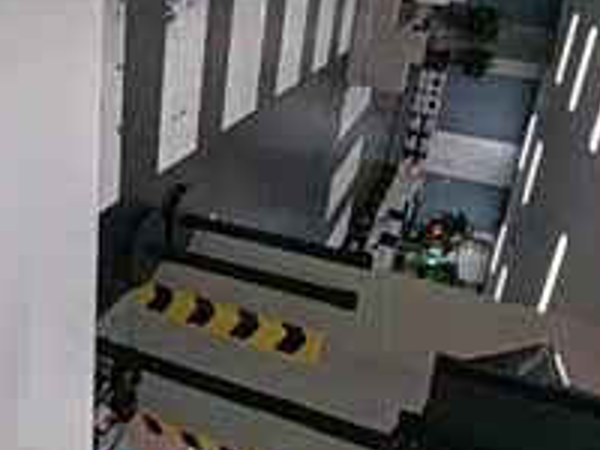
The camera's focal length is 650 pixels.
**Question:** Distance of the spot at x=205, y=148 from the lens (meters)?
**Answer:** About 3.15 m

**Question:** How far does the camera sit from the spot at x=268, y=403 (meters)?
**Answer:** About 1.77 m

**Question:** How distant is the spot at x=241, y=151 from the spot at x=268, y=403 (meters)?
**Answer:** About 2.18 m

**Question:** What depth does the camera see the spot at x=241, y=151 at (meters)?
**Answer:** About 3.74 m

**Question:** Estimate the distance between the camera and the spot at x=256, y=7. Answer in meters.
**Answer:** About 3.36 m

